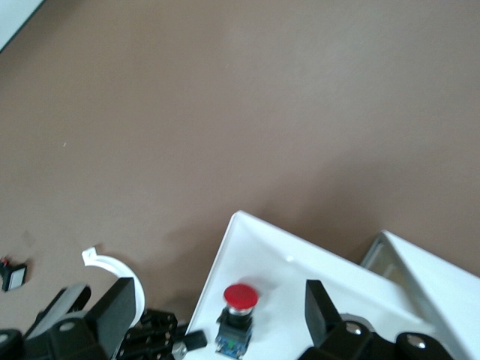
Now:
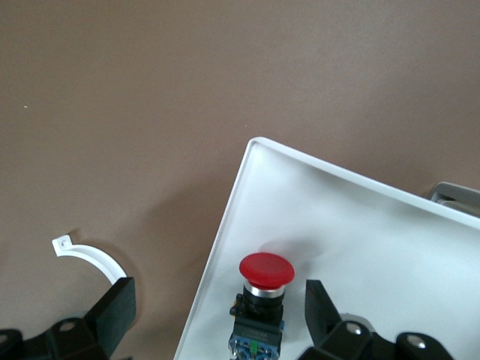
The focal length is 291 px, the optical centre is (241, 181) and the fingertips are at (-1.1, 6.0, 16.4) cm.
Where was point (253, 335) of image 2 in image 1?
[230, 337]
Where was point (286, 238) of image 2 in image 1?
[254, 276]
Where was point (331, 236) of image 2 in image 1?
[284, 276]
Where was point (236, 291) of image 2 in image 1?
[222, 307]
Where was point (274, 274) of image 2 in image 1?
[245, 300]
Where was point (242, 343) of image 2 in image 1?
[223, 341]
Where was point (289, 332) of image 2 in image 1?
[254, 335]
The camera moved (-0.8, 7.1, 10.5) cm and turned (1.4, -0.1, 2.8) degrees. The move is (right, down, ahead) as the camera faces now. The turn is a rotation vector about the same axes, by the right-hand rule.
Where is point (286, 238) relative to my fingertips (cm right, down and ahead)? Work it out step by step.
Same point in image 1: (254, 276)
Lens distortion: small
With the camera's turn undone = (254, 276) rotated by (-1.4, 0.1, -2.8) degrees = (259, 283)
Parallax in y = 283 - 238 = 45 px
Pixels from centre = 283 - 181 = 102 px
Depth = (focal length * move down - pixels from centre * move ahead) / parallax = (291 * 7.1 - 102 * 10.5) / 45 = (2066.1 - 1071) / 45 = 995.1 / 45 = 22.1 cm
Right of the camera = (x - centre x) * depth / focal length = (286 - 241) * 22.1 / 291 = 3.4 cm
Down from the camera = (y - centre y) * depth / focal length = (238 - 181) * 22.1 / 291 = 4.3 cm
Offset = (right, down, depth) - fingertips = (3.4, 4.3, 22.1) - (-1.1, 6.0, 16.4) = (4.5, -1.7, 5.7) cm
Between the fingers? no
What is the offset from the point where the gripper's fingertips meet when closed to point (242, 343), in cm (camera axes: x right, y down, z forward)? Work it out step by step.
Same point in image 1: (223, 341)
Lens distortion: small, but the point shifts too little to triangulate reliably
Depth ~ 19.2 cm
Right of the camera = (x - centre x) * depth / focal length = (242 - 241) * 19.2 / 291 = 0.1 cm
Down from the camera = (y - centre y) * depth / focal length = (343 - 181) * 19.2 / 291 = 10.7 cm
Offset = (right, down, depth) - fingertips = (0.1, 10.7, 19.2) - (-1.1, 6.0, 16.4) = (1.2, 4.7, 2.8) cm
Between the fingers? no
